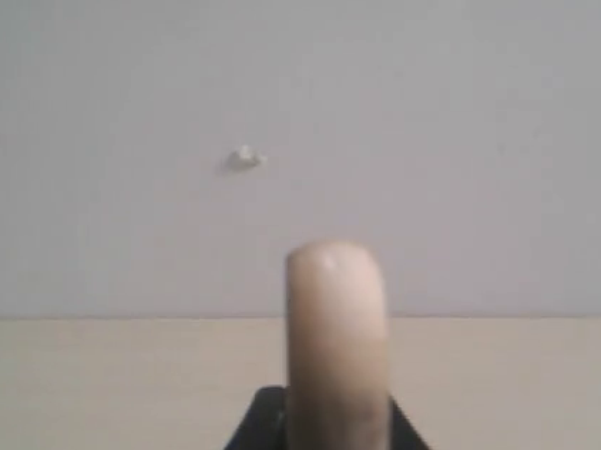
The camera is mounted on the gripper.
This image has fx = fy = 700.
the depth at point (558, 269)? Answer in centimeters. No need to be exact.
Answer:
48
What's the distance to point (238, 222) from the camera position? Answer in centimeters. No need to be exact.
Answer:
50
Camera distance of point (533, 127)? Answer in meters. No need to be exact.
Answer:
0.45
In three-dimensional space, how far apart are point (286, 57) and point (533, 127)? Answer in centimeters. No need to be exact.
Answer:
16
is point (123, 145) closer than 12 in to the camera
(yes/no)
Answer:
no
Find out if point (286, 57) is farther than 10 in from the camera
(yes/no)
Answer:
yes
